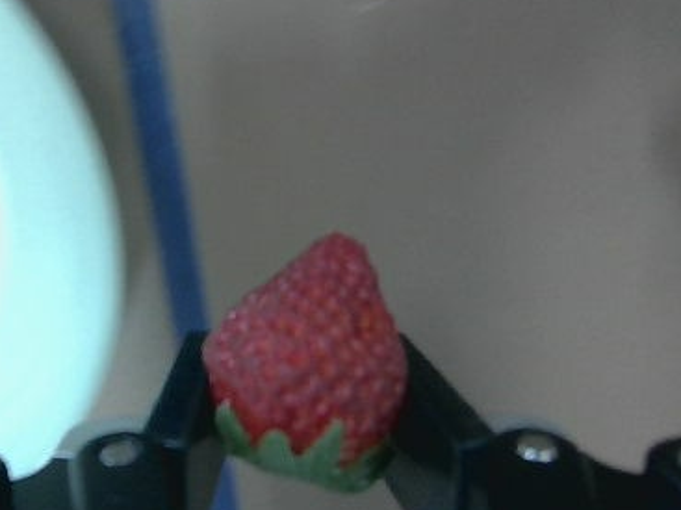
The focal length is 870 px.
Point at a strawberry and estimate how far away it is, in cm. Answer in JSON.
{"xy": [305, 360], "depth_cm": 11.8}
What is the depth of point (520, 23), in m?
0.175
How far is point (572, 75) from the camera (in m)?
0.179
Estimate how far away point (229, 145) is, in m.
0.189
